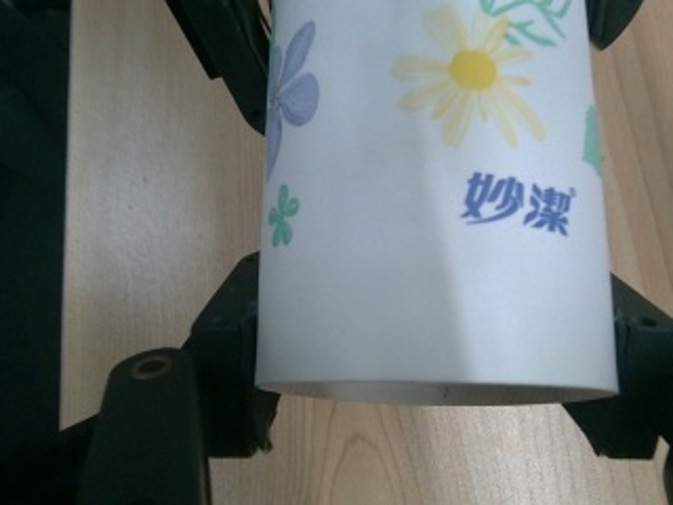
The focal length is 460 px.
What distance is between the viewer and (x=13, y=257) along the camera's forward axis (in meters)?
0.216

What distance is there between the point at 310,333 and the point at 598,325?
4.1 centimetres

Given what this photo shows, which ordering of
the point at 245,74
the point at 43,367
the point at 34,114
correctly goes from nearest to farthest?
the point at 245,74 → the point at 43,367 → the point at 34,114

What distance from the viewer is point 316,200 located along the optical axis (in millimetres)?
63

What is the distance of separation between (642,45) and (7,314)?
0.973 ft

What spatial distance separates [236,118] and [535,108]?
142 millimetres

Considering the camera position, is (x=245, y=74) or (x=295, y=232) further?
(x=245, y=74)

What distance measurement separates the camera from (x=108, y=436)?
56 millimetres

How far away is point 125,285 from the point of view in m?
0.169

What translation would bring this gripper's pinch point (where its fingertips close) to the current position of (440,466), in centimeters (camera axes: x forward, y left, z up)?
(4.0, -1.8, -6.6)

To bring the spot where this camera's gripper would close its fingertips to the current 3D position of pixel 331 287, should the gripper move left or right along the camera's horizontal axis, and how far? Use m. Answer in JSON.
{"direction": "left", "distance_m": 0.018}

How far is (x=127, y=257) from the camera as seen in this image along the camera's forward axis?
0.561 feet

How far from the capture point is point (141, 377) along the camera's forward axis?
0.219 ft

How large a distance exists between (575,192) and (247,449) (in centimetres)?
6.3

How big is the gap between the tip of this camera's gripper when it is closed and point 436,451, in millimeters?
76

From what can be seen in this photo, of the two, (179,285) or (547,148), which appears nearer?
(547,148)

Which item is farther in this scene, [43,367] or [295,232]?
[43,367]

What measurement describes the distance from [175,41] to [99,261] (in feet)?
0.304

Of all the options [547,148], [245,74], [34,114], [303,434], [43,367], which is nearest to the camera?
[547,148]

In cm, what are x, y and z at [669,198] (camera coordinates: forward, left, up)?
(16.7, -13.0, 2.1)

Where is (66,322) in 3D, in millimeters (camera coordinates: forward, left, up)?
(167, 94, -25)

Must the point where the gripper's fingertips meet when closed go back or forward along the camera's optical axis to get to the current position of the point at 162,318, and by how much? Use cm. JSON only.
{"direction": "forward", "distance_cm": 5.4}

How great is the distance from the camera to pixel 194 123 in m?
0.181

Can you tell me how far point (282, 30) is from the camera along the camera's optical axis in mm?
71

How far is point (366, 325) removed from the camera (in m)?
0.057

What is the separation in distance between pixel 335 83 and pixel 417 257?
2.7 cm

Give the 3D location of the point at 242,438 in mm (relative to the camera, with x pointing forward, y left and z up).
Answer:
(74, 15, -30)
